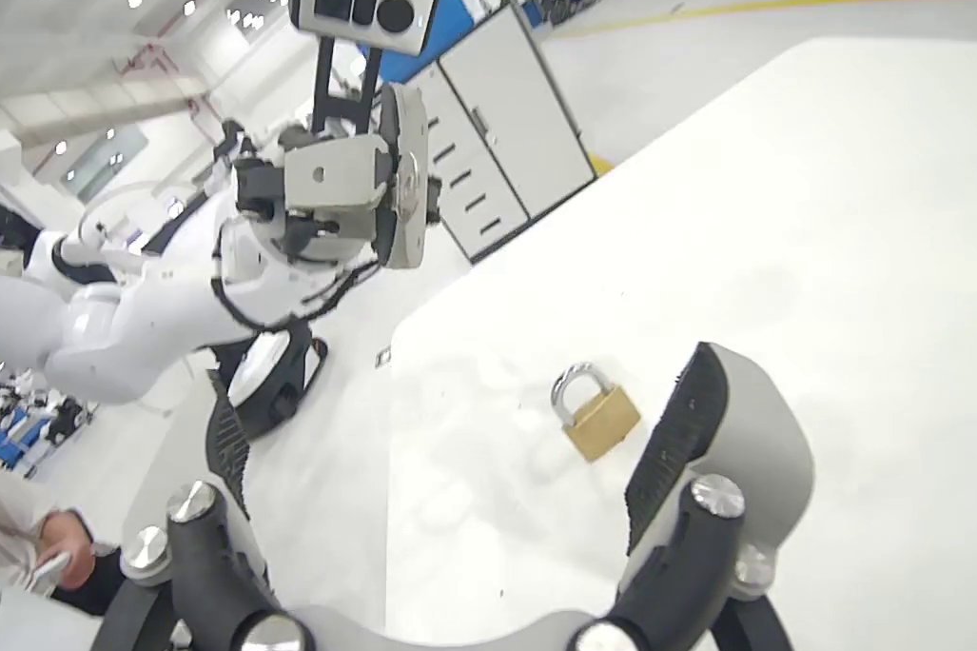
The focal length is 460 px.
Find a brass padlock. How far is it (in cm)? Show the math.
Position in the image: (609, 418)
Edge pixels: (563, 429), (617, 387)
Span in the image = sqrt((617 - 563)^2 + (429 - 387)^2) = 68 px
Actual span: about 4.1 cm
Depth = focal length * actual span / span in the image = 460 * 4.1 / 68 = 27.7 cm
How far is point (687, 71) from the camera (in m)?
2.442
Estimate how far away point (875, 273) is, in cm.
24.0
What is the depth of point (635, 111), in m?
2.489
